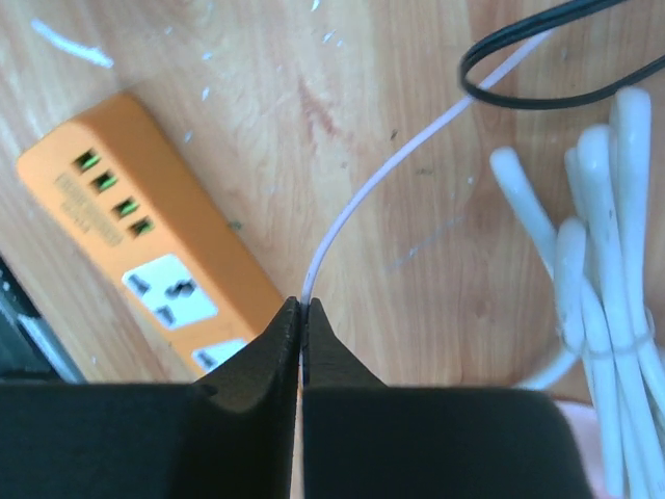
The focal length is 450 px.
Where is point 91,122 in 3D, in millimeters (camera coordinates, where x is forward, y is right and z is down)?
(156, -86, -45)

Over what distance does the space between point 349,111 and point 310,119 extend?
1.6 centimetres

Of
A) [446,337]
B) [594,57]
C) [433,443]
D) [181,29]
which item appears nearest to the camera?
[433,443]

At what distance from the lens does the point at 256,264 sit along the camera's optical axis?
212mm

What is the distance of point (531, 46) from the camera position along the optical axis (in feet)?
0.459

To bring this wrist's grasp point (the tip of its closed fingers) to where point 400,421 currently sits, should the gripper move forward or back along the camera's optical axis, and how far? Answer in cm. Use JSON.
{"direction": "back", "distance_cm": 11.7}

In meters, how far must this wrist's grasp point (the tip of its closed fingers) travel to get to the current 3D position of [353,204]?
0.051

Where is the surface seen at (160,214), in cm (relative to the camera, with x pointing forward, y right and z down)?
(17.0, -6.6, -1.3)

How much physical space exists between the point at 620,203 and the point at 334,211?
0.333ft

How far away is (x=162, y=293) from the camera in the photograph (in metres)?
0.194

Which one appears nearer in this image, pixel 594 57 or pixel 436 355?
pixel 594 57

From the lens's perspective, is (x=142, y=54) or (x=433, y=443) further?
(x=142, y=54)

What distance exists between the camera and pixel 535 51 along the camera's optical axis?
14.0 cm

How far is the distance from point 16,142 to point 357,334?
0.613 ft

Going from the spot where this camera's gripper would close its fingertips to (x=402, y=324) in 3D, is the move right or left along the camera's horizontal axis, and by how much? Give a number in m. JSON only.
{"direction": "right", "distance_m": 0.043}

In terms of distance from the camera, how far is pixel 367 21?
0.477 ft

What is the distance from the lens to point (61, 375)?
1.030ft

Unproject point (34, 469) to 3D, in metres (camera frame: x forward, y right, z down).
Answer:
(0.030, -0.020, 0.015)

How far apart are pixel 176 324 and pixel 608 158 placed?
7.06 inches

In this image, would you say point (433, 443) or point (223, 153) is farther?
point (223, 153)

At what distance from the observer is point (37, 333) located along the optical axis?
291 millimetres

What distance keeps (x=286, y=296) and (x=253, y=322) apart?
2.9cm

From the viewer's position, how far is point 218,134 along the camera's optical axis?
18.0cm

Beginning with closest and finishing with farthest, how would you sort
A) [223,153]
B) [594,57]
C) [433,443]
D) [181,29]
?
[433,443], [594,57], [181,29], [223,153]

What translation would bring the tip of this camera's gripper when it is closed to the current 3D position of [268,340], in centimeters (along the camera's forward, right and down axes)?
(-4.8, -0.5, 0.2)

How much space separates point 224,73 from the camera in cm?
16.5

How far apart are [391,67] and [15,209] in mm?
205
